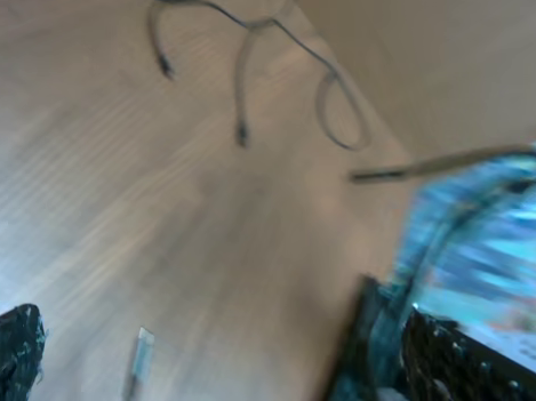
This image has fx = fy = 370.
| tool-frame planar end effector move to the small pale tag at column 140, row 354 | left by 9 cm / down by 24 cm |
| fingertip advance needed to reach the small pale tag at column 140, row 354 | 20 cm |
